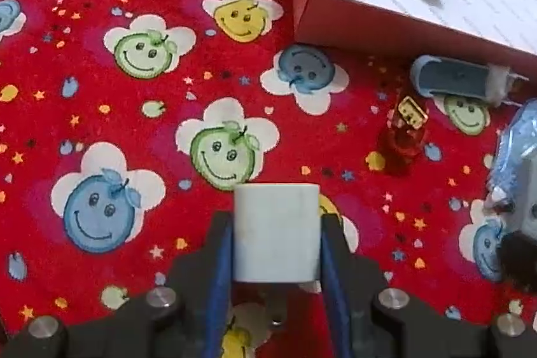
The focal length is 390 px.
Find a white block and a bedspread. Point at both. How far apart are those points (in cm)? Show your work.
White block: at (275, 218), depth ≈ 10.8 cm
Bedspread: at (105, 77), depth ≈ 15.2 cm
Difference in the image plane ≈ 8.4 cm
Depth difference = 15.2 - 10.8 = 4.4 cm
Distance = √(difference in the image plane² + depth difference²) = √(8.4² + 4.4²) = 9.5 cm
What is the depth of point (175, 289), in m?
0.083
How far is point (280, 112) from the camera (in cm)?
16.4
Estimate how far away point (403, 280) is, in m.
0.135
